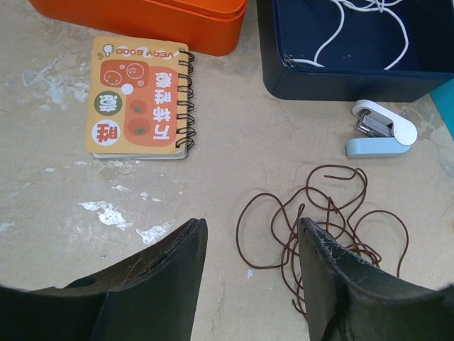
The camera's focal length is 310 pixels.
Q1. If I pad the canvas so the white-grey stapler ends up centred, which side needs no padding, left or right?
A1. left

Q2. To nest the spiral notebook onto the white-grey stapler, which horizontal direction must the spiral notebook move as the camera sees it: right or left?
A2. right

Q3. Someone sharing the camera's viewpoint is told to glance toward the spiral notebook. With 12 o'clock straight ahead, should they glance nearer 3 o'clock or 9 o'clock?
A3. 9 o'clock

